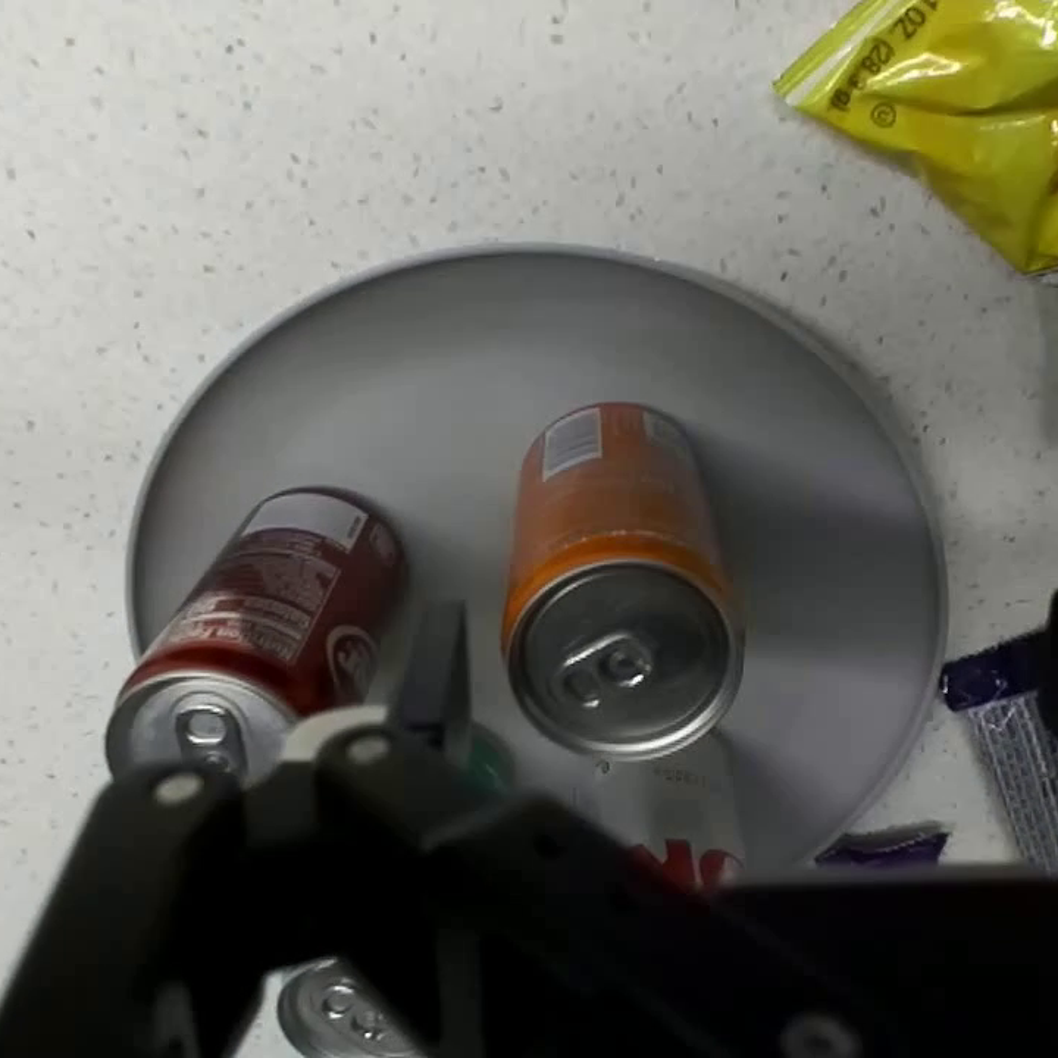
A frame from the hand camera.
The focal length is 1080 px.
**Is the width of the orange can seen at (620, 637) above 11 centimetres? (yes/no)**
no

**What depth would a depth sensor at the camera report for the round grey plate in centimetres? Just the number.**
32.5

